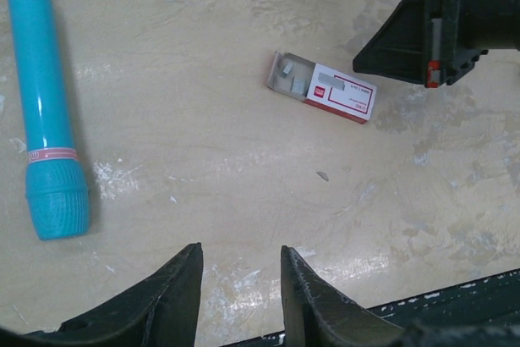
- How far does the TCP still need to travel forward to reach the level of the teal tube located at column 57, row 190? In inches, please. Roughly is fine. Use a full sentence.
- In the pointing direction, the distance still to close between the jaws and the teal tube located at column 57, row 190 is 4 in.
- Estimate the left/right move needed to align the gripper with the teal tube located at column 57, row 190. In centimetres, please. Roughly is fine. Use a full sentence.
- The left/right displacement of the teal tube located at column 57, row 190 relative to the tool tip is 15 cm to the left.
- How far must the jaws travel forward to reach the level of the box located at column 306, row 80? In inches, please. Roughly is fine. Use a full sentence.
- In the gripper's forward direction, the gap from the tips to the box located at column 306, row 80 measures 9 in.
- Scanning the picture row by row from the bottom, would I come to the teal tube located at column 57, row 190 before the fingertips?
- No.
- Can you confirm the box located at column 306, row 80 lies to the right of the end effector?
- yes
